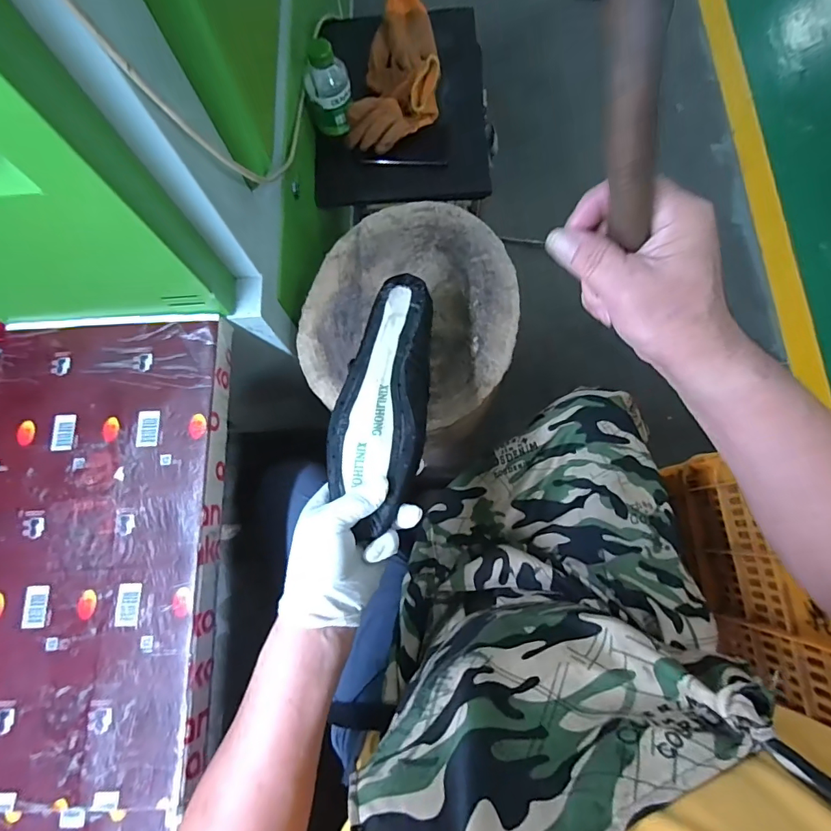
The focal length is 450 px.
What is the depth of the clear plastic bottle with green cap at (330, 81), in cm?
74.2
